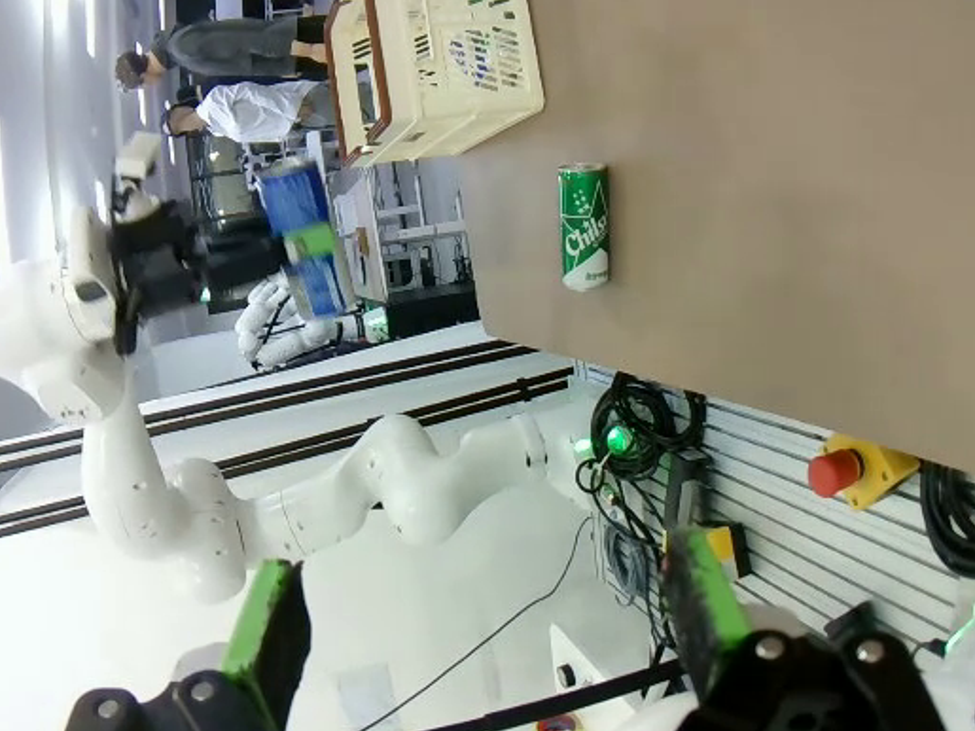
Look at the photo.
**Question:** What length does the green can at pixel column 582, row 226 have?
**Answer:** Probably 134mm.

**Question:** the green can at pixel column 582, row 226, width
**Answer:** I'd say 53mm.

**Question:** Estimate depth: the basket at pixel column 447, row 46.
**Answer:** Roughly 747mm from the viewpoint.

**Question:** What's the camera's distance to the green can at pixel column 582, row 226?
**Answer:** Depth: 711mm.

